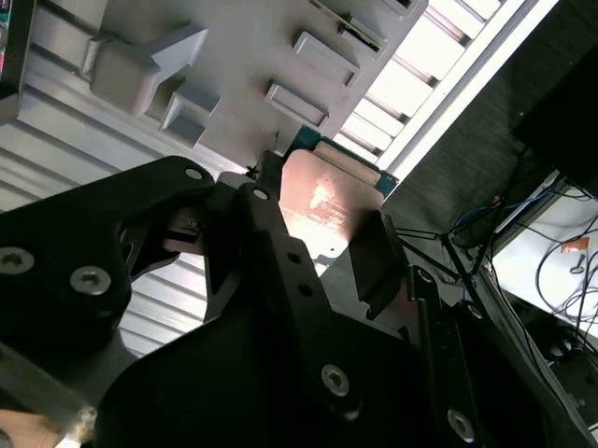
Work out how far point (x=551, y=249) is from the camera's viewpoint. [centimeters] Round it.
131 centimeters
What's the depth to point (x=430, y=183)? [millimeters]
1329 millimeters
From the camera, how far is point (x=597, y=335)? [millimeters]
1583 millimeters
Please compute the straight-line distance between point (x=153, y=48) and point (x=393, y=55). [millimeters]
199 millimeters
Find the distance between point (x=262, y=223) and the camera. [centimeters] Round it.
10 centimeters
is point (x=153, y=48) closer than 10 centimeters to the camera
no
